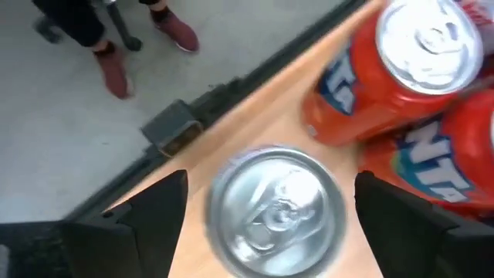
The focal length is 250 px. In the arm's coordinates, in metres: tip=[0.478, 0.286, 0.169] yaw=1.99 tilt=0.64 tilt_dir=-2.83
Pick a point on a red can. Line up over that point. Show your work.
Red can: pixel (433, 159)
Going straight down, the gripper lands at: (259, 192)
Gap right in the image: about 0.098 m
Gap up in the image: about 0.016 m
Image right, in the arm's axes = (cos(yaw), sin(yaw)) = (cos(1.99), sin(1.99)) = (-0.407, 0.913)
Image up, in the arm's axes = (-sin(yaw), cos(yaw)) = (-0.913, -0.407)
Move = gap right * image right + gap up * image up = 0.098 * (-0.407, 0.913) + 0.016 * (-0.913, -0.407) = (-0.054, 0.083) m
Target = tip + move = (0.478, 0.286) + (-0.054, 0.083) = (0.424, 0.369) m
Length of the move = sqrt((-0.054)^2 + 0.083^2) = 0.099 m
Lined up to begin with (within 0.02 m)? 0.099 >= 0.02, so no
